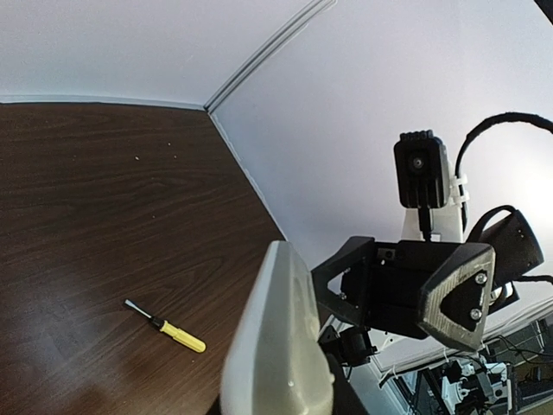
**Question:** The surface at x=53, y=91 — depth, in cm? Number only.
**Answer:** 41.8

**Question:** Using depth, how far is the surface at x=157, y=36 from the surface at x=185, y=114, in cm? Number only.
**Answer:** 25.9

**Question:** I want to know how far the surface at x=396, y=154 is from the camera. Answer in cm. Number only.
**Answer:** 19.3

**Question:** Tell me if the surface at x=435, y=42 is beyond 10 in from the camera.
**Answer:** yes

